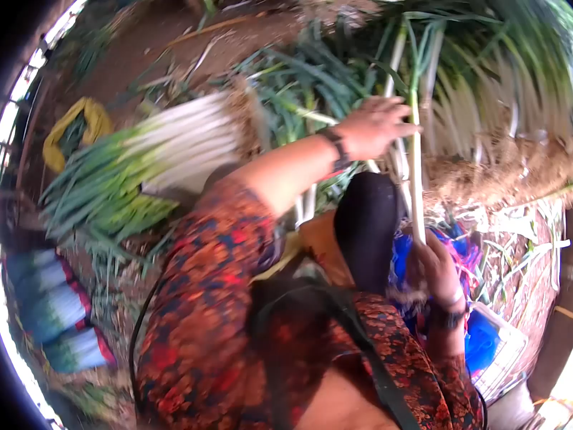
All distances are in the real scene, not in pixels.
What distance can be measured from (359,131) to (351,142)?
0.027m

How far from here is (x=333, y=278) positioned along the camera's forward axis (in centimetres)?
38.2

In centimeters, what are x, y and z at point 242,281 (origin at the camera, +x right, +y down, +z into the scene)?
(-4.4, 6.4, 20.4)

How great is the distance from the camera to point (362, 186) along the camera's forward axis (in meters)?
0.354

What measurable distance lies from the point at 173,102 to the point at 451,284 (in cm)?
128.3

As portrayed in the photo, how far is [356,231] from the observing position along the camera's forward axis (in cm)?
35.8

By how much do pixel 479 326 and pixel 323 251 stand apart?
27.93 inches

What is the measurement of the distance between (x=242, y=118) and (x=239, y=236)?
1.258ft

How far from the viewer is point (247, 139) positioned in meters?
0.500

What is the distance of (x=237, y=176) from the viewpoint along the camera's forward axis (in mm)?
255

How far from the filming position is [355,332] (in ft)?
0.670

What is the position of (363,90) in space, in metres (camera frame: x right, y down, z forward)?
(0.270, -0.465, 0.684)

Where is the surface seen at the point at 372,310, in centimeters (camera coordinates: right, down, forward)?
(12.0, 13.7, 27.6)

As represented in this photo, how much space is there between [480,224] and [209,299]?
968 millimetres

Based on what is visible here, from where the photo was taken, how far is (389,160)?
738mm

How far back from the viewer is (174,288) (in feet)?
0.546

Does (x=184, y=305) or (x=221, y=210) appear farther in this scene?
(x=221, y=210)

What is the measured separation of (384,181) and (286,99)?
25.97 inches

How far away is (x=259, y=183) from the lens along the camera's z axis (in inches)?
9.74
